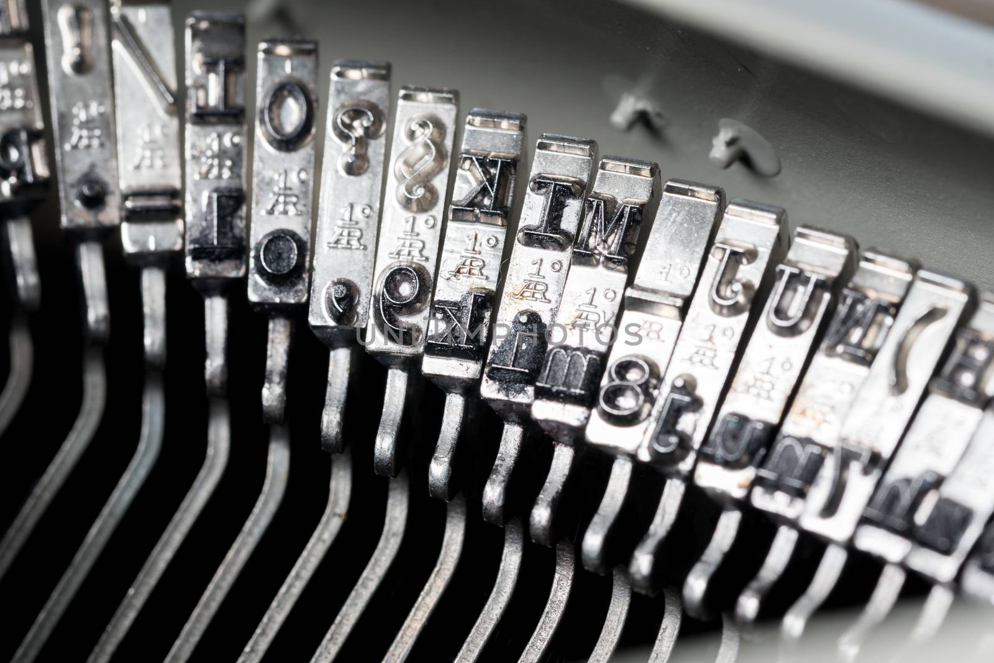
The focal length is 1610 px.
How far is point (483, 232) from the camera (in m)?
0.072
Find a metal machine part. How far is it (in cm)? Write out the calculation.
Pixel: (706, 360)
Opposite edges: (634, 586), (760, 205)
Apparent span = sqrt((760 - 634)^2 + (586 - 205)^2) = 401 px
Actual span ≈ 1.7 cm
Distance = focal length * actual span / apparent span = 1610 * 1.7 / 401 = 6.8 cm
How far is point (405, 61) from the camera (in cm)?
8.3
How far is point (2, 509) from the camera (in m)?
0.084
